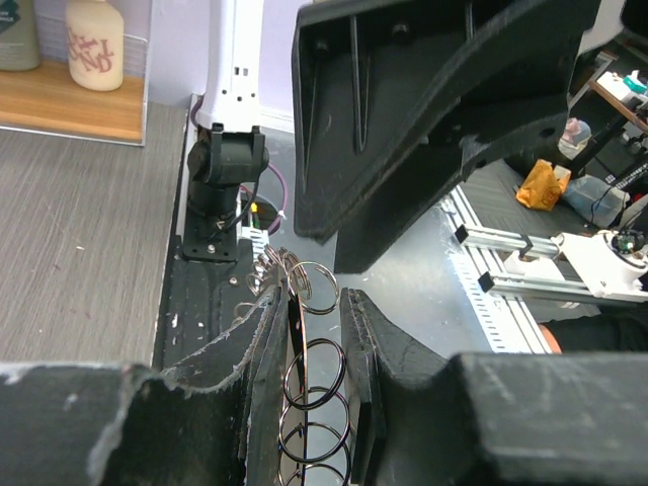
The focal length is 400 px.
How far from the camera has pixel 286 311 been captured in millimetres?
123

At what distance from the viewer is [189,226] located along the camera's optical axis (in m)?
0.535

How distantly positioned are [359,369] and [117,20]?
712 millimetres

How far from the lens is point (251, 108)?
0.460 metres

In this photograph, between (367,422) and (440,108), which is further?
(440,108)

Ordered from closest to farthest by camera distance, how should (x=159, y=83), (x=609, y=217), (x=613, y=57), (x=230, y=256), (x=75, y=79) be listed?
(x=230, y=256), (x=75, y=79), (x=159, y=83), (x=609, y=217), (x=613, y=57)

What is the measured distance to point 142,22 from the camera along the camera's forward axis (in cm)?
65.2

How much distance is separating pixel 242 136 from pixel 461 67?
0.376 metres

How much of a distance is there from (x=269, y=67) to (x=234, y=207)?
0.333m

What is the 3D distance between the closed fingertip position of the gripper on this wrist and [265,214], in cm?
48.4

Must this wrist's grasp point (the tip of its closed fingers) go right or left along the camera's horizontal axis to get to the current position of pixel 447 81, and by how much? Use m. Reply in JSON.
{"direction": "right", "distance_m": 0.042}

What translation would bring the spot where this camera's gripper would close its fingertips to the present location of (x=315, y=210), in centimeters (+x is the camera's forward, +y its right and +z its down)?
(-0.9, 0.0, -3.1)

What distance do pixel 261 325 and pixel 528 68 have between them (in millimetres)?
147

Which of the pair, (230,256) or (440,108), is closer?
(440,108)

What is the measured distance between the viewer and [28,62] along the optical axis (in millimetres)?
613

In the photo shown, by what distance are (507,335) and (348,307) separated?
60.7 cm

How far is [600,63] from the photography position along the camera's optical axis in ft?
13.086

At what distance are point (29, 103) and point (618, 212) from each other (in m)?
3.465

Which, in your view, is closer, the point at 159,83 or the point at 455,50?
the point at 455,50

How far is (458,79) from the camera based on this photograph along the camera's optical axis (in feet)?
0.418

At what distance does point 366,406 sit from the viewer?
8.7 centimetres

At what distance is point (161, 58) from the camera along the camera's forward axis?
70.7 cm

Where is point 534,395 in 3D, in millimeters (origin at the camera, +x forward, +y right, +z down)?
(33, 18, 13)

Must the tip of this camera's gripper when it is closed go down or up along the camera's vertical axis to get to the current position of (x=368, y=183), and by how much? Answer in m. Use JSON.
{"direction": "up", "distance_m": 0.039}

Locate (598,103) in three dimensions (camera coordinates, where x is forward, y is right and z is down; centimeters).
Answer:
(296.3, 206.7, -106.7)

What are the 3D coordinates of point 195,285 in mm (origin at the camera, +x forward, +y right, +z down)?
(490, -159, 49)

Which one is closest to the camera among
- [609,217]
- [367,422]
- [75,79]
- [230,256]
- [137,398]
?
[137,398]
